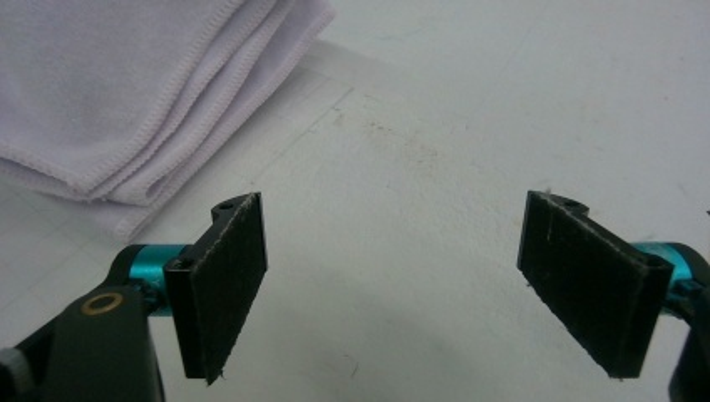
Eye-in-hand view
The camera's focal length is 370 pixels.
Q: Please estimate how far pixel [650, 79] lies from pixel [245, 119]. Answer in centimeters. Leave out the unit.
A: 25.7
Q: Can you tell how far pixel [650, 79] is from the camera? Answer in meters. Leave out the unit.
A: 0.235
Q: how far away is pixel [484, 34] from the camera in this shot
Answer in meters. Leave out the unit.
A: 0.274
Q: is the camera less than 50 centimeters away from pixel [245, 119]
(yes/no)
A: Yes
